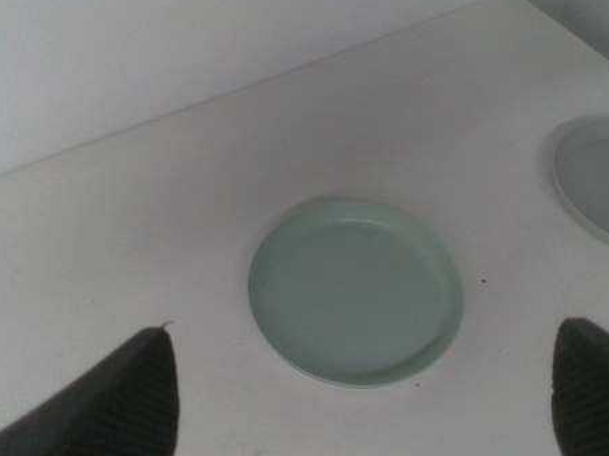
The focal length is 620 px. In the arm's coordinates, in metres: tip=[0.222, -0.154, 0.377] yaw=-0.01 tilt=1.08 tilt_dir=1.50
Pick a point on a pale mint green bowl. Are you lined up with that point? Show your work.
Pale mint green bowl: pixel (355, 290)
Spot straight below the gripper: below the picture
Offset right in the picture ≈ 0.036 m
Offset up in the picture ≈ 0.238 m
Picture right, in the arm's axes = (cos(yaw), sin(yaw)) = (cos(-0.01), sin(-0.01)) = (1.000, -0.010)
Picture up, in the arm's axes = (-sin(yaw), cos(yaw)) = (0.010, 1.000)
Move = offset right × picture right + offset up × picture up = 0.036 × (1.000, -0.010) + 0.238 × (0.010, 1.000) = (0.038, 0.238) m
Goal = tip + move = (0.222, -0.154) + (0.038, 0.238) = (0.260, 0.084) m
Distance to move = √(0.038² + 0.238²) = 0.241 m
Lined up (within 0.02 m)? 0.241 ≥ 0.02, so no
